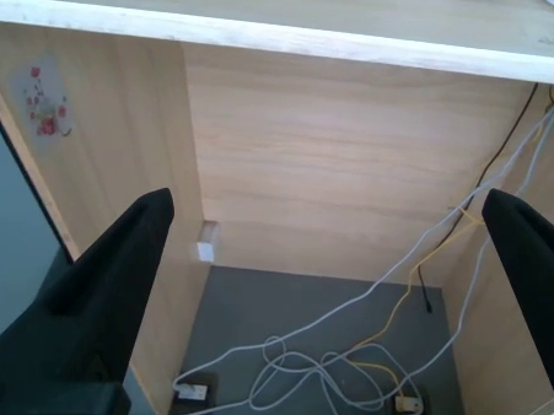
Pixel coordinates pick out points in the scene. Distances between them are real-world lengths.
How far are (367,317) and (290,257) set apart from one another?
0.897 feet

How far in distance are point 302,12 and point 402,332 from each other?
100.0 cm

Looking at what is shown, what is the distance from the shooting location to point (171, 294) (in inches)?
34.36

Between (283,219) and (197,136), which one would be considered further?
(283,219)

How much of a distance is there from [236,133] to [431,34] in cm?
64.4

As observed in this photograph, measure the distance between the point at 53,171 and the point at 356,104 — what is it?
0.567 meters

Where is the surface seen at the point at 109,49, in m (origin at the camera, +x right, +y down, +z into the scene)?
(-0.201, -0.191, 0.514)

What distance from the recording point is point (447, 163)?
0.890 m

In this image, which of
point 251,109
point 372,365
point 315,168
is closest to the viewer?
point 251,109

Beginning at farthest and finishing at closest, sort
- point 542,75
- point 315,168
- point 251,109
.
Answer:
point 315,168 > point 251,109 > point 542,75

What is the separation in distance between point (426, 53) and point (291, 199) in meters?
0.752

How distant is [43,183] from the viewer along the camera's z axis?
42.2cm

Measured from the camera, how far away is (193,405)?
0.978 meters

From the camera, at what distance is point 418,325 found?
1108 millimetres

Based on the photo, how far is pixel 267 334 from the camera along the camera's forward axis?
109.2cm

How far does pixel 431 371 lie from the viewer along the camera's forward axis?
103.4 cm

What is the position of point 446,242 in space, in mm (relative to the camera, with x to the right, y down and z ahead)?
(449, 94, 1054)

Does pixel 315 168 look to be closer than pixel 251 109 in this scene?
No

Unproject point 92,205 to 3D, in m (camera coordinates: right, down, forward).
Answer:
(-0.224, -0.001, 0.518)

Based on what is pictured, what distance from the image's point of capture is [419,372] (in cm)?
102.9

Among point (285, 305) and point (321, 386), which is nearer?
point (321, 386)

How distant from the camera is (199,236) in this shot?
1046 mm
